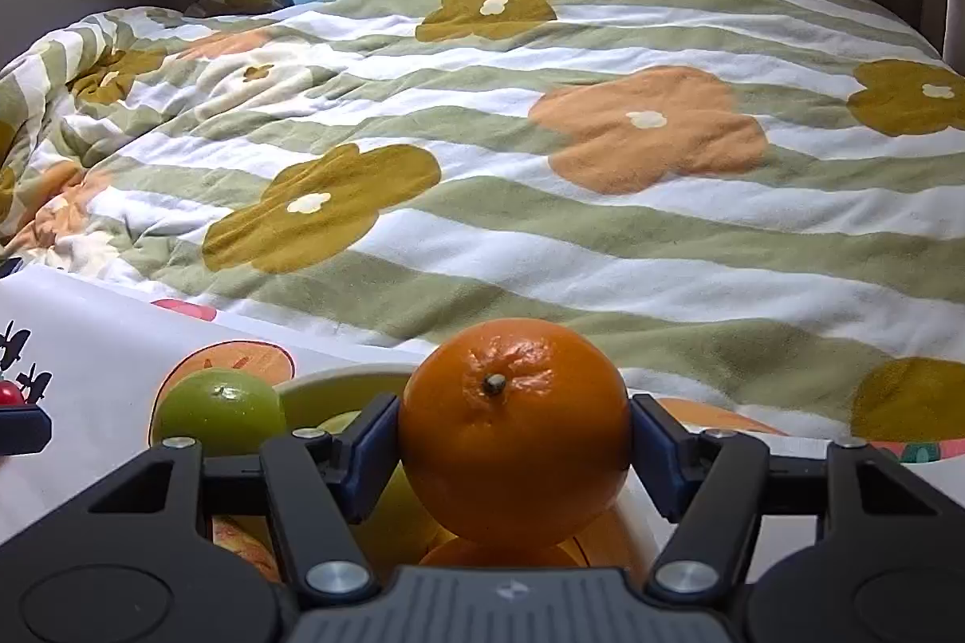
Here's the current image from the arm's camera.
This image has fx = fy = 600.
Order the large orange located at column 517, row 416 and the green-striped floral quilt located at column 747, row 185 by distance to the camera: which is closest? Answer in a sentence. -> Measured from the camera, the closer of the large orange located at column 517, row 416 and the green-striped floral quilt located at column 747, row 185 is the large orange.
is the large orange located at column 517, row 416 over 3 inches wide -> Nope.
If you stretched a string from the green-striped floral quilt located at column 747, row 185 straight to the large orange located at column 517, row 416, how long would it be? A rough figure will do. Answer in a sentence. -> Measured in 3D, the distance from the green-striped floral quilt located at column 747, row 185 to the large orange located at column 517, row 416 is 54 centimetres.
